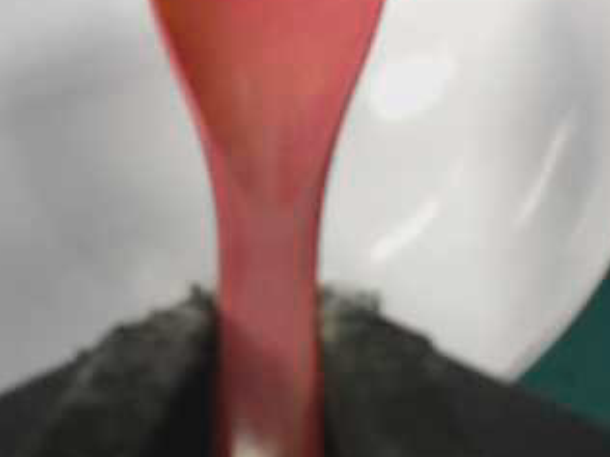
depth reading for the round white bowl at pixel (2, 189)	27.4 centimetres
far object the spot at (437, 199) vs the spot at (209, 68)	the spot at (437, 199)
depth at the glossy pink-red soup spoon at pixel (265, 153)	16.2 centimetres
